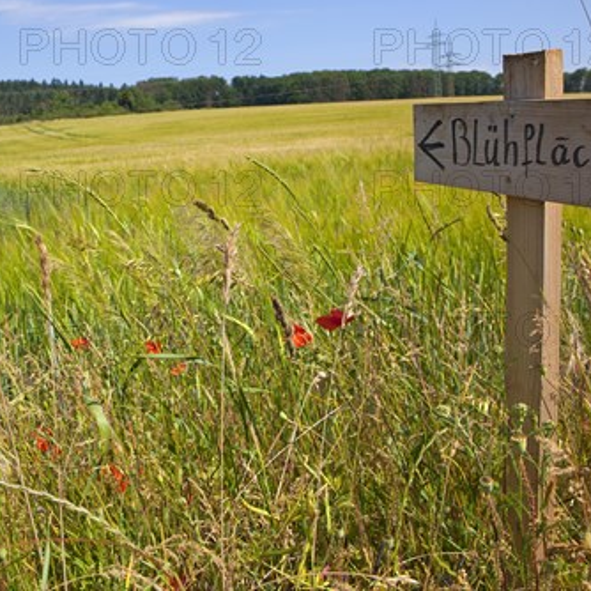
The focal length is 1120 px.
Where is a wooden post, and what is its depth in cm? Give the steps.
Position in the image: (537, 193)
Edge pixels: (526, 581), (552, 50)
Size in pixels = sqrt((552 - 526)^2 + (581 - 50)^2) = 532 px
True size: about 77.4 cm
Distance = focal length * true size / size in pixels = 1120 * 77.4 / 532 = 162.9 cm
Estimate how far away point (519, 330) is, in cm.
168.0
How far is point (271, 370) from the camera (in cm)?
181.4
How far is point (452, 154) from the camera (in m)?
1.802
